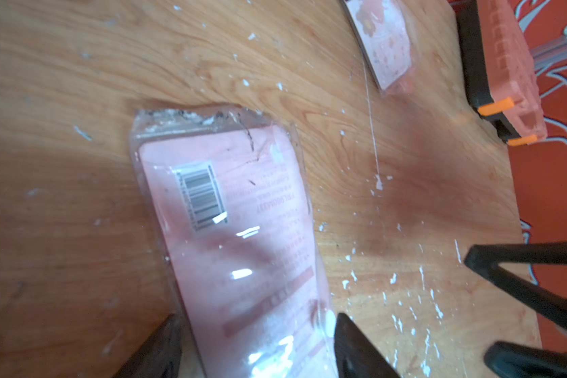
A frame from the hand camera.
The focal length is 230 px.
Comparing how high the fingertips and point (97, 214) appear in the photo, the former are lower.
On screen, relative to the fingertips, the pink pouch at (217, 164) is higher.
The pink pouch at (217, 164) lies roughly 2.7 inches from the fingertips.
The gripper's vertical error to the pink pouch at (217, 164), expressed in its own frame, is 2.1 inches up.
